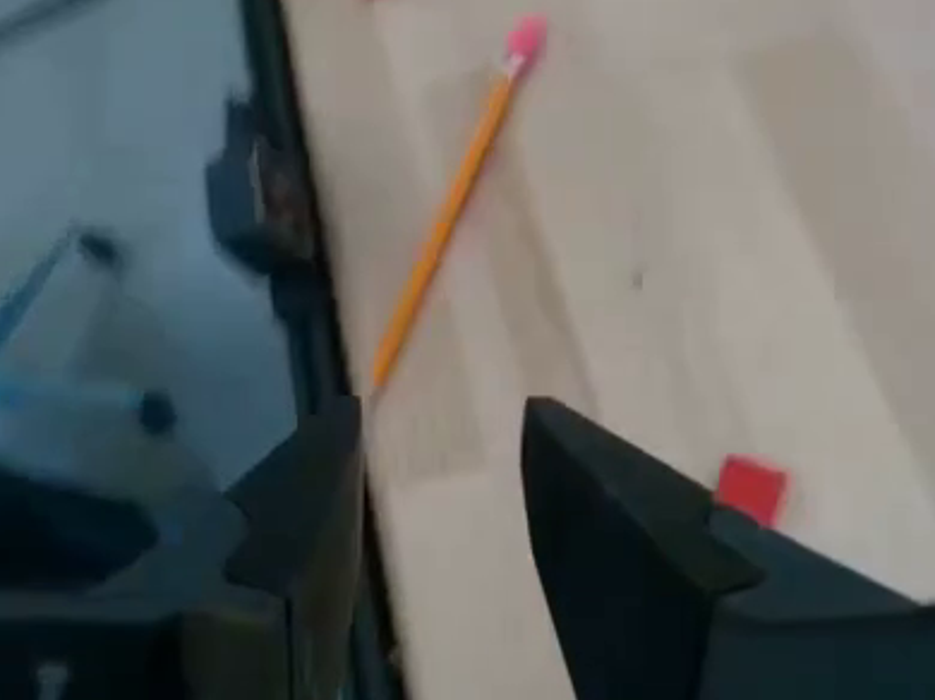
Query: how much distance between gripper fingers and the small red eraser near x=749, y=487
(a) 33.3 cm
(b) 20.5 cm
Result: b
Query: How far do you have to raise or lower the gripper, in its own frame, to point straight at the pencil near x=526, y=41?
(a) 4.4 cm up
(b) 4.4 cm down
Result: a
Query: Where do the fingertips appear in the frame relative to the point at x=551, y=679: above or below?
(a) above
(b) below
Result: a
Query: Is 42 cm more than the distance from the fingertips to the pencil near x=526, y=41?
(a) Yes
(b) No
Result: a
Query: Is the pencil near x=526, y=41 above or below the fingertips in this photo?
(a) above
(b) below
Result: a
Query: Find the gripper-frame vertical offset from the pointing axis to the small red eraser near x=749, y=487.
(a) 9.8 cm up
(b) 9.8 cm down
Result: b
